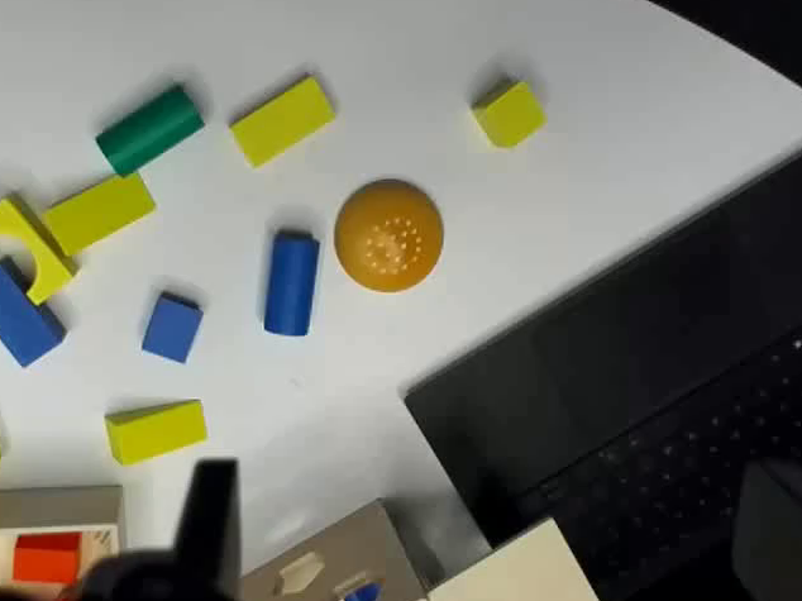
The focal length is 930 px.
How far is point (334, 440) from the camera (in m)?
0.642
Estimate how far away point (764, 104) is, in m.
0.607
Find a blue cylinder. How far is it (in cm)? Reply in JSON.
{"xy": [290, 292], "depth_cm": 58.0}
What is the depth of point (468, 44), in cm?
57.7
